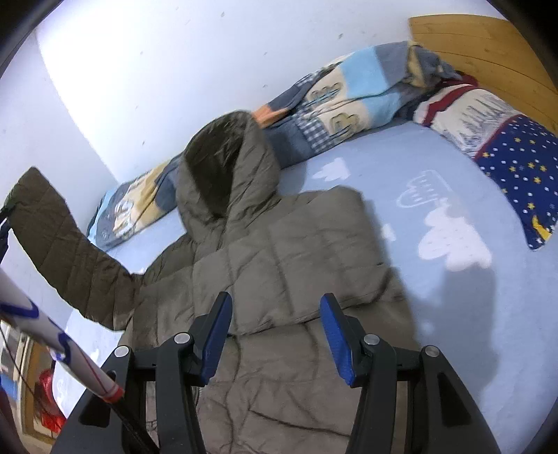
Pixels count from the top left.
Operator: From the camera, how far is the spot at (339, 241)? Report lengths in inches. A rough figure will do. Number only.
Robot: 10
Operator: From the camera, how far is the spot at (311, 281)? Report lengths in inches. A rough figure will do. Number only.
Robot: 10
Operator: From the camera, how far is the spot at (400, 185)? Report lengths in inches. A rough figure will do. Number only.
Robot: 14
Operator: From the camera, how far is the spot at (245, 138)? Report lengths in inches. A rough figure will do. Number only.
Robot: 16
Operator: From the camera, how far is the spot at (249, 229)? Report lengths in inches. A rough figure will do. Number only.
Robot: 16
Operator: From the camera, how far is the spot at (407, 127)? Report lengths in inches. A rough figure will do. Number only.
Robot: 19
